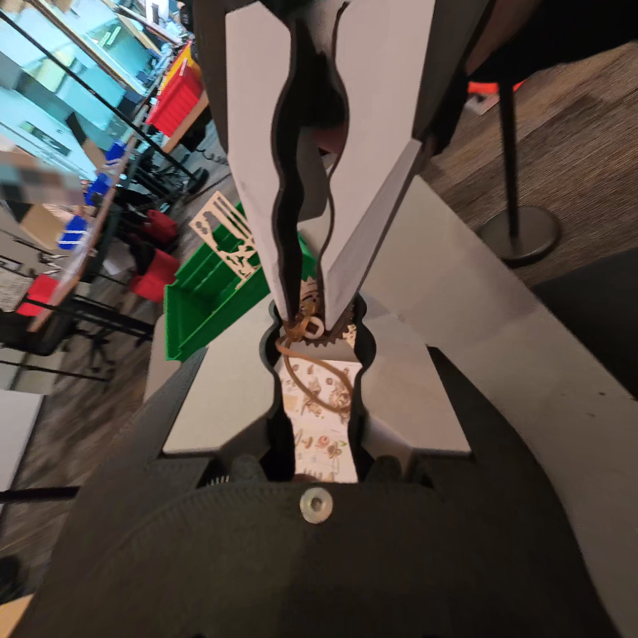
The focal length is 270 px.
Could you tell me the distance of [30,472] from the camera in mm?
2963

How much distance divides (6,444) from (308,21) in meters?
5.041

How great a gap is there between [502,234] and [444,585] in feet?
3.808

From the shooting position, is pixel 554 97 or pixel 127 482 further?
pixel 554 97

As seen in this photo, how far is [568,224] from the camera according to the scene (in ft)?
2.859

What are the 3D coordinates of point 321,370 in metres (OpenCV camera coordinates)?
(0.004, 0.069, 0.361)

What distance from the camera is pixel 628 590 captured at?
0.566 feet

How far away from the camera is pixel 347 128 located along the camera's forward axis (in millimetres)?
77

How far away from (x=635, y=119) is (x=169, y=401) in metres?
1.502

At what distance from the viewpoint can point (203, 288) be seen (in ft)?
1.969

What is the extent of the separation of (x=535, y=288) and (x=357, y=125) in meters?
0.381

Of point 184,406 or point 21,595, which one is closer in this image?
point 184,406

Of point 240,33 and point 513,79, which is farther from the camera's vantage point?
point 513,79

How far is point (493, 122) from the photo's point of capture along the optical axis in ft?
3.912

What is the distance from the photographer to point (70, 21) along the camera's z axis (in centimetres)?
435.5

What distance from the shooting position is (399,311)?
344 mm

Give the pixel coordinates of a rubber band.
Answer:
(317,383)

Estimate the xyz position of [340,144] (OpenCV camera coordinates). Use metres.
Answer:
(0.010, -0.085, 0.130)
